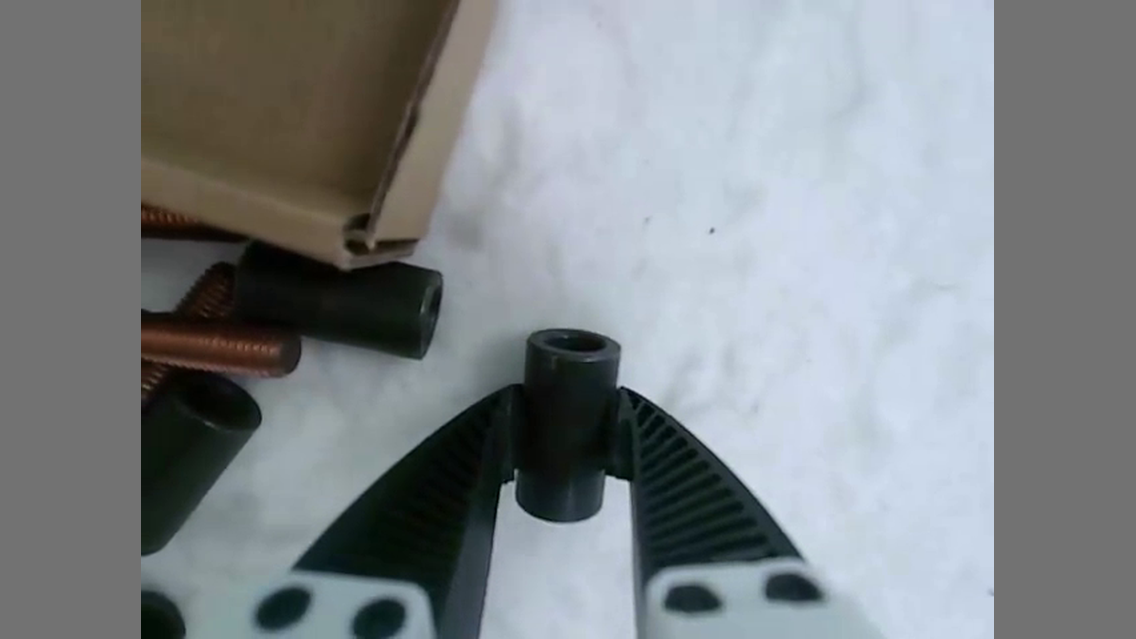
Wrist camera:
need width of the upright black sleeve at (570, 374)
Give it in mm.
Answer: ~17 millimeters.
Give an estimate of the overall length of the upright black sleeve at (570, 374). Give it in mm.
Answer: ~38 millimeters.
